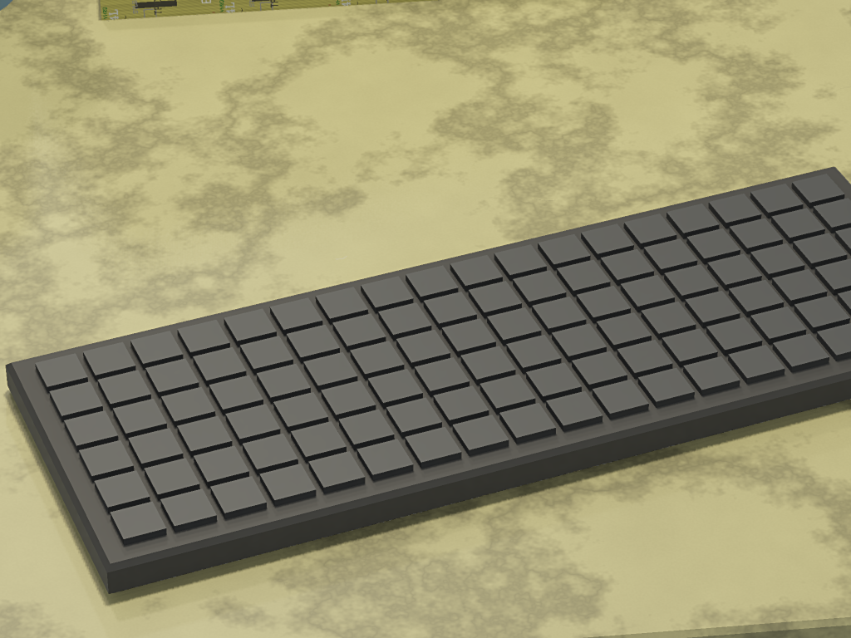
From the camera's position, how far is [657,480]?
1.191 m

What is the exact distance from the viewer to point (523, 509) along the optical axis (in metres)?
1.177

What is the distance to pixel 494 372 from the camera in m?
1.216

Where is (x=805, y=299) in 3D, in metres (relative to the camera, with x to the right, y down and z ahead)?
(0.149, -0.008, 1.255)

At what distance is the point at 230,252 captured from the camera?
1308 mm

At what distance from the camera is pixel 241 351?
123.0 centimetres

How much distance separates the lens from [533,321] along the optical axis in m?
1.241

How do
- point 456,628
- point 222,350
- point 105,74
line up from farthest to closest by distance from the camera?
point 105,74 → point 222,350 → point 456,628

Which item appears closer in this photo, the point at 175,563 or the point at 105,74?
the point at 175,563

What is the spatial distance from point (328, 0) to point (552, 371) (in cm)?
30.9

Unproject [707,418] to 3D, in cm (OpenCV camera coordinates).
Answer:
(10.6, 3.7, 120.3)

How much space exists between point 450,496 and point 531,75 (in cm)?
29.8

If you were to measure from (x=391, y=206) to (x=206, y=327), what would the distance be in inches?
5.06

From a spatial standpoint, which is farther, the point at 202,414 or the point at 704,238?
the point at 704,238

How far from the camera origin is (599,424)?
119.5cm

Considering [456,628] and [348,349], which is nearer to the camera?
[456,628]

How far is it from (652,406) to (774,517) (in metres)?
0.065

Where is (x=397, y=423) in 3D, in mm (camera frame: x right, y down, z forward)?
(-10, 39, 1191)

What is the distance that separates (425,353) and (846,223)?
19.1cm

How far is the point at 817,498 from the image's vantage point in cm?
118.2

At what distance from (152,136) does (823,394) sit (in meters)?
0.330

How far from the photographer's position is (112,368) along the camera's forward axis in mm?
1218

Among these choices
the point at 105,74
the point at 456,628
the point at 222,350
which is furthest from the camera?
the point at 105,74
